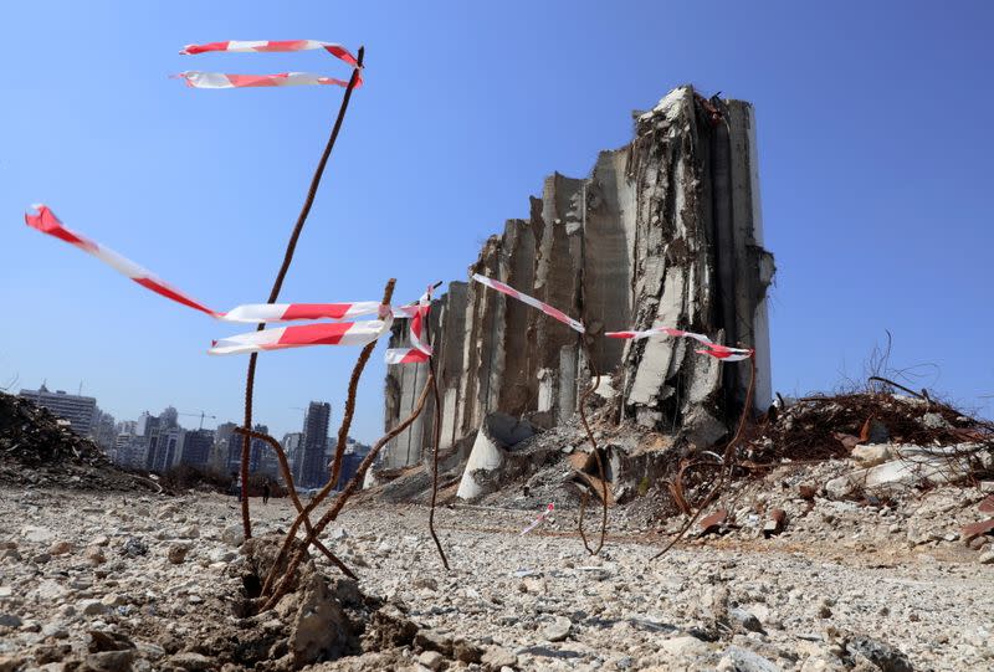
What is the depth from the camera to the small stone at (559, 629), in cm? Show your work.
Opposite edges: (542, 629), (572, 629)
True size across the line of sight ≈ 13.5 cm
Size in pixels = 572 − 542 = 30 px
Focal length ≈ 710 px
Depth = focal length × true size ÷ size in pixels = 710 × 13.5 ÷ 30 = 319.5 cm
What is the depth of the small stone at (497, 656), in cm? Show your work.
Opposite edges: (481, 658), (517, 658)
True size across the line of sight ≈ 14.3 cm
Size in pixels = 517 − 481 = 36 px
Depth = focal length × true size ÷ size in pixels = 710 × 14.3 ÷ 36 = 282.0 cm
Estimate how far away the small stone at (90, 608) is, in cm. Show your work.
Opposite edges: (77, 607), (105, 607)
True size across the line of sight ≈ 12.5 cm
Size in pixels = 105 − 77 = 28 px
Depth = focal length × true size ÷ size in pixels = 710 × 12.5 ÷ 28 = 317.0 cm
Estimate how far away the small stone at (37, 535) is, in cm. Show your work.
Opposite edges: (20, 533), (54, 536)
True size across the line of sight ≈ 26.1 cm
Size in pixels = √((54 − 20)² + (536 − 533)²) = 34 px
Depth = focal length × true size ÷ size in pixels = 710 × 26.1 ÷ 34 = 545.0 cm
